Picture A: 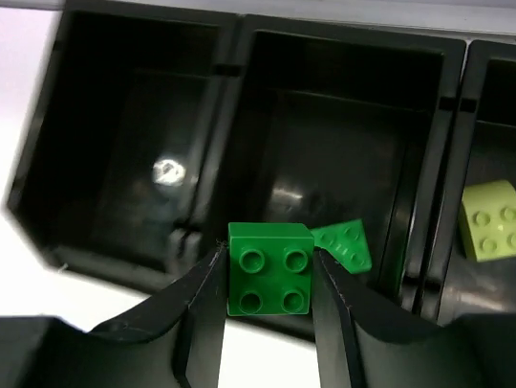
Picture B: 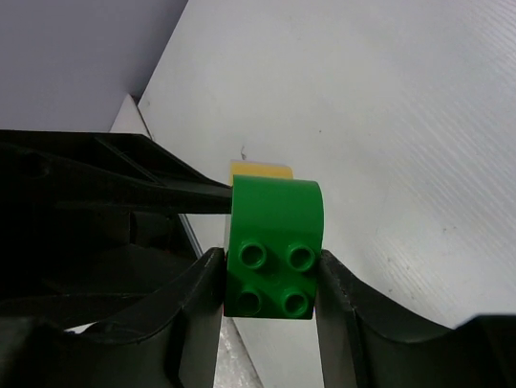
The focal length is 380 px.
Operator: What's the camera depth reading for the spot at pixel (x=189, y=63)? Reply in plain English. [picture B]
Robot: Roughly 56.7cm.
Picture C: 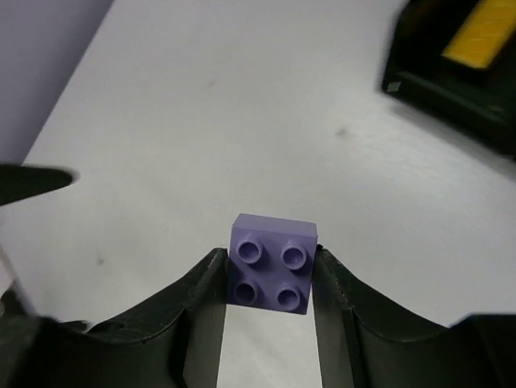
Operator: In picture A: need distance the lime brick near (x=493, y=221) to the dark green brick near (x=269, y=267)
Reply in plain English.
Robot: Straight line: 16.1cm.
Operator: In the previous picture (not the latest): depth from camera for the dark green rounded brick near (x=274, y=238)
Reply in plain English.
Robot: Approximately 13.0cm.
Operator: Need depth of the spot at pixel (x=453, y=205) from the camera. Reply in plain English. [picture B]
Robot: That's 28.0cm.
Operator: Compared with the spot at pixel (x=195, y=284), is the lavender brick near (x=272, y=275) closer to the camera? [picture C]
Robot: No.
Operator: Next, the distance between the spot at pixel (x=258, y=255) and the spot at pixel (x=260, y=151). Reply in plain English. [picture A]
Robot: Around 14.1cm, point to point.
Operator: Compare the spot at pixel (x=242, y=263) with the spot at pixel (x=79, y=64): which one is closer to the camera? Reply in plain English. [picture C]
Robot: That would be the spot at pixel (x=242, y=263).
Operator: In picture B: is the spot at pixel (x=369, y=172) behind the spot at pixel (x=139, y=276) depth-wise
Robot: Yes.
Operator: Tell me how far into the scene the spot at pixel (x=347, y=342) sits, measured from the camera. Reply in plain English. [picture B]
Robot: Depth: 7.3cm.
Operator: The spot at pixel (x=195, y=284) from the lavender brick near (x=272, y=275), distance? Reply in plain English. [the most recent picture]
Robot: approx 3.9cm
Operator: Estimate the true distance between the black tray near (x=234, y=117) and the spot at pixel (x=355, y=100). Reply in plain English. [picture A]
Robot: Roughly 10.5cm.
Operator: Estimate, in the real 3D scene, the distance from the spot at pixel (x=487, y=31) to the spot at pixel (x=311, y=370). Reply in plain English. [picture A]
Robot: It's about 26.6cm.
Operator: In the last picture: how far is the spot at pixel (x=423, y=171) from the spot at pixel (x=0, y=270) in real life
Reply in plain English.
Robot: Around 65.4cm, point to point.
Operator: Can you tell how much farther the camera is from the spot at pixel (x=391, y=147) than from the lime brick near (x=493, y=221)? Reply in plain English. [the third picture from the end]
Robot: Estimated 3.6cm.
